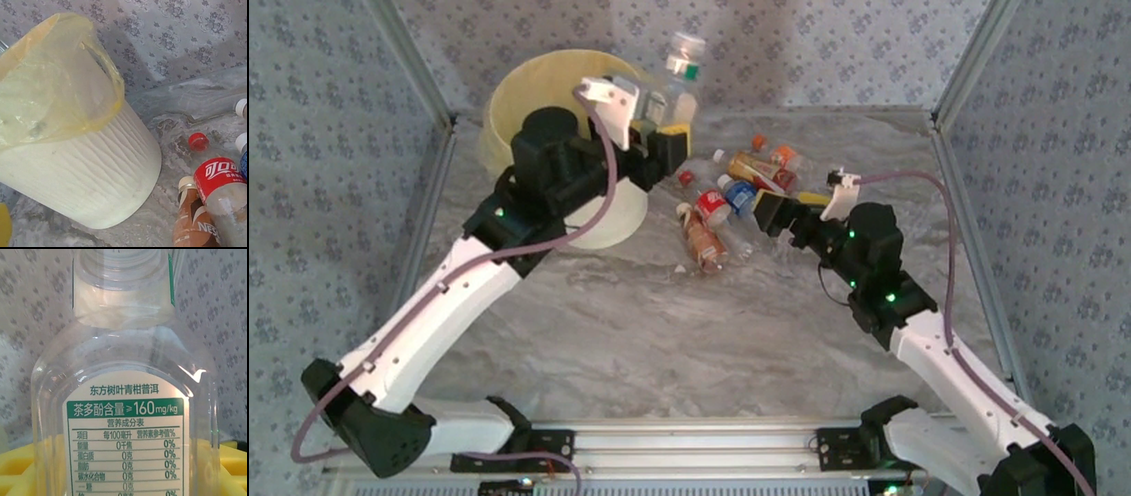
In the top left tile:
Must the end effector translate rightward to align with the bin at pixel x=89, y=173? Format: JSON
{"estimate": false}
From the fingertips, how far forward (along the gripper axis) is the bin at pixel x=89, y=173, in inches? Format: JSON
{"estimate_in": 9}
